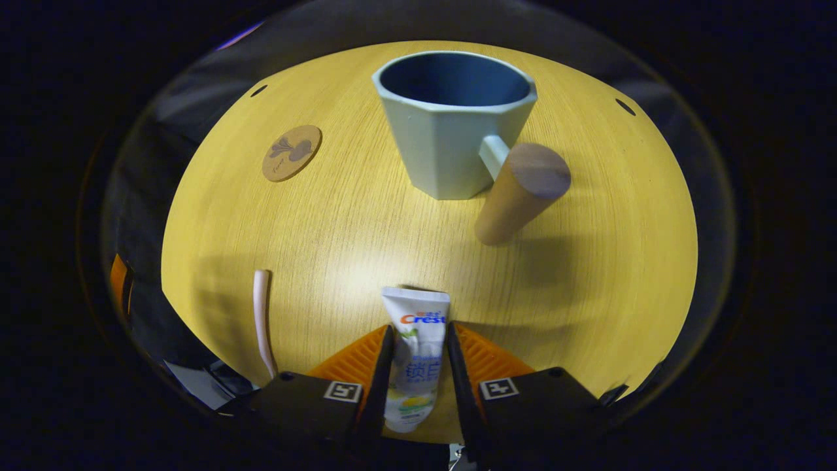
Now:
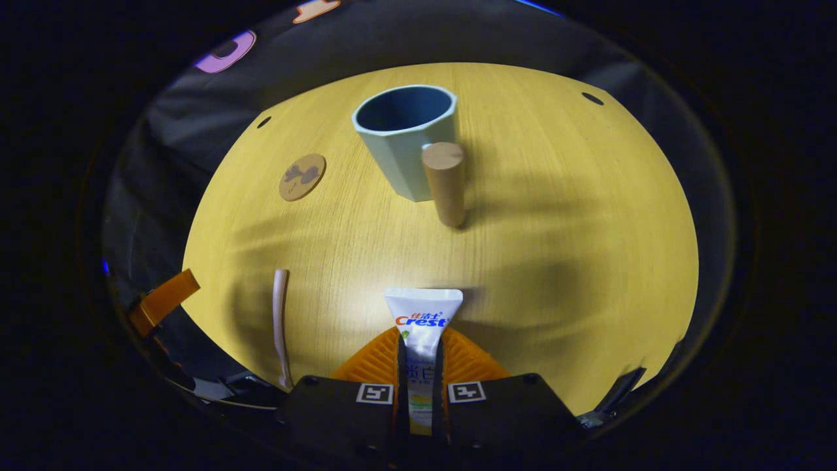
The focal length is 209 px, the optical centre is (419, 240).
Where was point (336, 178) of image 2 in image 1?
[333, 156]
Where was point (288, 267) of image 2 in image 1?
[270, 268]
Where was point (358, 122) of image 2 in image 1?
[383, 85]
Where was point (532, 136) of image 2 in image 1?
[573, 137]
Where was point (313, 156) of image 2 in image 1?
[307, 127]
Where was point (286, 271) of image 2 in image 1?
[268, 272]
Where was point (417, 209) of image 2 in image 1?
[439, 210]
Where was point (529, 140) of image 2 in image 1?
[571, 141]
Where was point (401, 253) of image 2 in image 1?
[415, 266]
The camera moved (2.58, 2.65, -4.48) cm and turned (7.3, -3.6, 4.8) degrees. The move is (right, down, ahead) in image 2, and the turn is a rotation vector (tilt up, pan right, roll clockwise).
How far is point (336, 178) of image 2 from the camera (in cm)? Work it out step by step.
Same point in image 1: (333, 156)
Lens distortion: too large to triangulate
Estimated depth ≈ 23.8 cm
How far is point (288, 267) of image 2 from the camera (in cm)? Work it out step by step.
Same point in image 1: (270, 268)
Lens distortion: too large to triangulate
Estimated depth ≈ 21.2 cm
